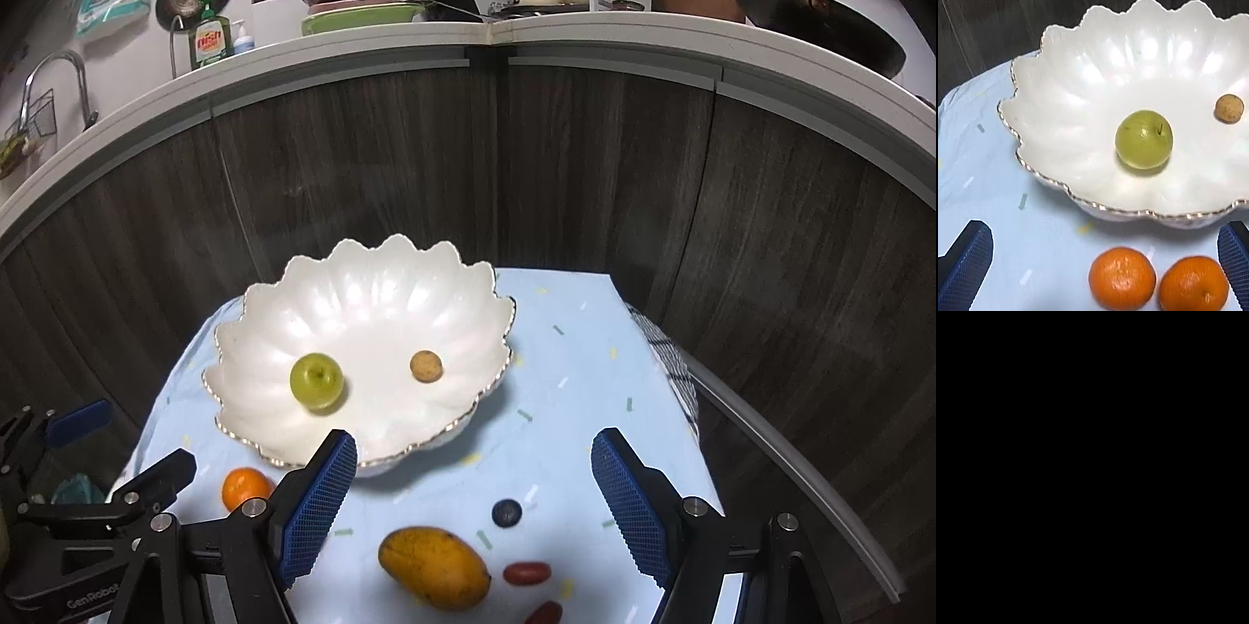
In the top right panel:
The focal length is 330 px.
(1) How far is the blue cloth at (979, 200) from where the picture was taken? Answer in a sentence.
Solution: The blue cloth at (979, 200) sits 11.1 in from the camera.
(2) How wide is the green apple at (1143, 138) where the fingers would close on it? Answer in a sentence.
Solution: For the green apple at (1143, 138), the width is 1.8 in.
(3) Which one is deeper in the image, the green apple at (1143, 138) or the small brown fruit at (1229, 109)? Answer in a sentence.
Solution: Between the green apple at (1143, 138) and the small brown fruit at (1229, 109), the one that lies farther from the camera is the small brown fruit.
